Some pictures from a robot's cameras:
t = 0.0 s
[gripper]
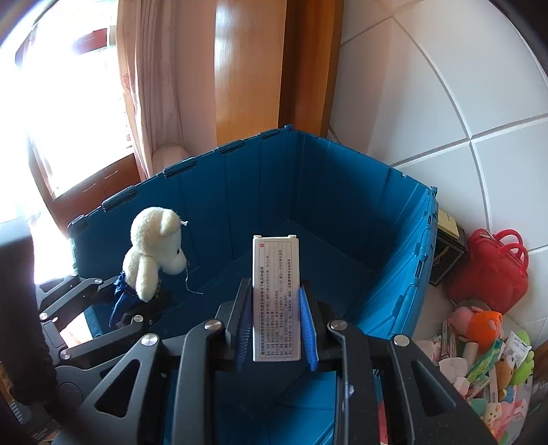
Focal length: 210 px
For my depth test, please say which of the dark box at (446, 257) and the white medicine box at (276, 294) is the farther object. The dark box is deeper.
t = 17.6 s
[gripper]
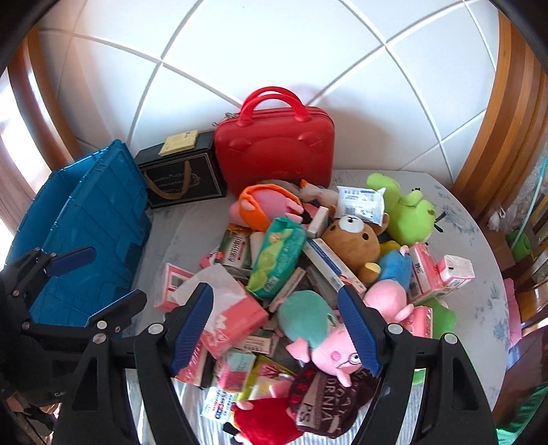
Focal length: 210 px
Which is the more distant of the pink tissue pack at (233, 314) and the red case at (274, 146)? The red case, by depth.
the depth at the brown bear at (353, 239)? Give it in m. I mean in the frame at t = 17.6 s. 0.361 meters.
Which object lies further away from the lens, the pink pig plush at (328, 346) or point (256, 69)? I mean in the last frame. Probably point (256, 69).
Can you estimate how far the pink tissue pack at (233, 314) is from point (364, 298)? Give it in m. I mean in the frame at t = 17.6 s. It comes to 0.216 meters.
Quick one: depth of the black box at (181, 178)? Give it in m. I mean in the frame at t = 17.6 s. Maybe 0.544 meters.
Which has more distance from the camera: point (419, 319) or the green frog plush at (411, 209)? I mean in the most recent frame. The green frog plush at (411, 209), I'd say.
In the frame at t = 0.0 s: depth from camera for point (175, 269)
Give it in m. It's 0.146 meters away.
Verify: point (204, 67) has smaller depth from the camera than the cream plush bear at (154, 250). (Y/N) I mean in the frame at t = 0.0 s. N
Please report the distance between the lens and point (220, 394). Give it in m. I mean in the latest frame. About 0.302 meters from the camera.
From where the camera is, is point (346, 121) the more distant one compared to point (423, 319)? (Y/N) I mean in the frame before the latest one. Y
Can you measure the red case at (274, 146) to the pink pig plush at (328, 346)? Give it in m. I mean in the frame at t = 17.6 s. Just about 0.408 meters.
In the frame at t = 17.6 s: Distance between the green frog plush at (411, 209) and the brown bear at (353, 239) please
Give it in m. I'd say 0.182 meters.
